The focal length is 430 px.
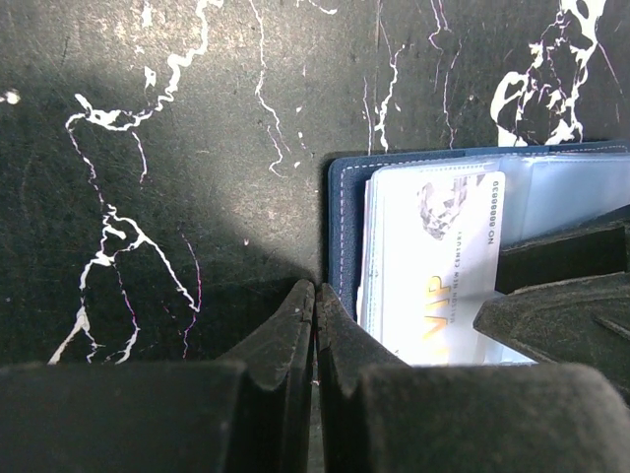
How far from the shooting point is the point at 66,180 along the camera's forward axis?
111 millimetres

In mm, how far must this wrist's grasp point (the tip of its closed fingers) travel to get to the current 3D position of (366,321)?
22

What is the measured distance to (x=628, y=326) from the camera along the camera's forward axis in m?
0.126

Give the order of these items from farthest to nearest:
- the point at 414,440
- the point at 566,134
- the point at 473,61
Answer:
the point at 566,134 → the point at 473,61 → the point at 414,440

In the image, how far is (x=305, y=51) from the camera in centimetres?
12.7

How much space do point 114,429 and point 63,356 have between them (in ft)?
0.363

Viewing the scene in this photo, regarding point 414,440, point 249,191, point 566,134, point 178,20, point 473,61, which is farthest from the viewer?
point 566,134

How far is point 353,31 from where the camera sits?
0.132 meters

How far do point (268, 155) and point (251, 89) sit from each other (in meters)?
0.020

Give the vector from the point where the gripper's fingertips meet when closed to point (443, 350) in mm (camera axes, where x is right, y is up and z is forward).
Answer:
(53, -27, 22)

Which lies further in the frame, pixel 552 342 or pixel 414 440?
pixel 552 342

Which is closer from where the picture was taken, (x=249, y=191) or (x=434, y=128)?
(x=249, y=191)

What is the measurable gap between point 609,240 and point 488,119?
6.4cm

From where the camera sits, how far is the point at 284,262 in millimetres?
144

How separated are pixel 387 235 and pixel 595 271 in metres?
0.086

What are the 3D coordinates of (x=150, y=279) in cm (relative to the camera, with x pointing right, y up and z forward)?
(-4.9, -1.3, 12.7)

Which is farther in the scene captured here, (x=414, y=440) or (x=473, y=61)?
(x=473, y=61)

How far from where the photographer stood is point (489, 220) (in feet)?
0.525

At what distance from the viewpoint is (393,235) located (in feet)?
0.475

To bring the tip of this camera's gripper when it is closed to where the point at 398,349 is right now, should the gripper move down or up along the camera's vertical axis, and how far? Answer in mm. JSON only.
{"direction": "down", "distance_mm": 24}

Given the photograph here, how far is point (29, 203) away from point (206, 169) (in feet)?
0.150

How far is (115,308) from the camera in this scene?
0.125 metres

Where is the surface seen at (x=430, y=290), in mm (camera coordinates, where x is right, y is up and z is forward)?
(43, -20, 159)

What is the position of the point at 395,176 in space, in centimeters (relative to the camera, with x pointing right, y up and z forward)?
(2.6, 1.9, 13.8)

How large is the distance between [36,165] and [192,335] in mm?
66

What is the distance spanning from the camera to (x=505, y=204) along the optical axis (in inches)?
6.43

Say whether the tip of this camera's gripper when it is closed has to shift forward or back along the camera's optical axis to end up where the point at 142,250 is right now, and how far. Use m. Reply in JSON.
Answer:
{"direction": "back", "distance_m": 0.026}
